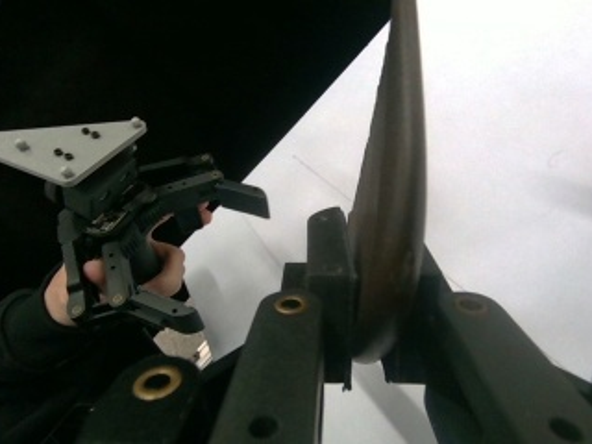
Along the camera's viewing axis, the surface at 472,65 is 37.0cm out.
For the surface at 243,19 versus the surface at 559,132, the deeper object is the surface at 243,19.
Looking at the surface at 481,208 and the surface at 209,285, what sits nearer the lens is the surface at 481,208.
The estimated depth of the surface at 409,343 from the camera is 7.8cm.
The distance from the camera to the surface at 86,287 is 24.2cm.
